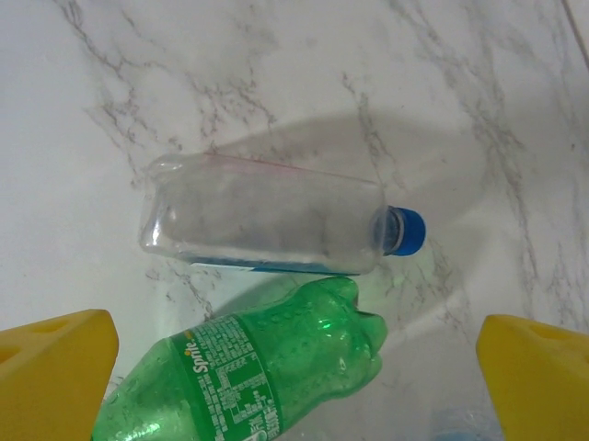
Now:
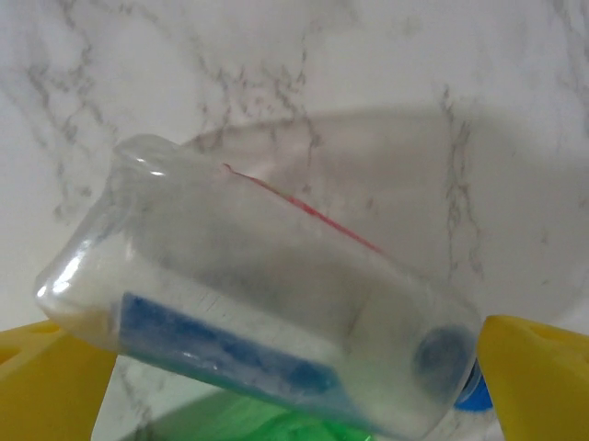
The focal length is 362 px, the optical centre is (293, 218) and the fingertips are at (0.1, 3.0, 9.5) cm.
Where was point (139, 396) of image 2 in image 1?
[201, 295]
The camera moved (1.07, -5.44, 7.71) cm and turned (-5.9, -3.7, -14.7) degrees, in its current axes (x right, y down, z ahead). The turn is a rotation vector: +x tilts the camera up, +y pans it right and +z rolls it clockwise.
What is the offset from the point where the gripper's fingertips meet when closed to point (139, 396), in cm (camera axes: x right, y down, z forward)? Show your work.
In image 1: (201, 295)
Lens distortion: small
Corrected for the turn = (201, 295) rotated by (5.9, 3.7, 14.7) degrees = (215, 234)
Parallax in y = 234 - 396 = -162 px
Pixels from centre = 234 - 218 = 16 px
Depth = (focal length * move down - pixels from centre * move ahead) / parallax = (362 * (-5.44) - 16 * 7.71) / (-162) = (-1969.28 - 123.36) / (-162) = -2092.64 / (-162) = 12.9 cm
Right of the camera = (x - centre x) * depth / focal length = (139 - 293) * 12.9 / 362 = -5.5 cm
Down from the camera = (y - centre y) * depth / focal length = (396 - 218) * 12.9 / 362 = 6.3 cm
From the fingertips = (right, down, depth) - fingertips = (-5.5, 6.3, 12.9) - (0.1, 3.0, 9.5) = (-5.6, 3.3, 3.4) cm
Between the fingers? no
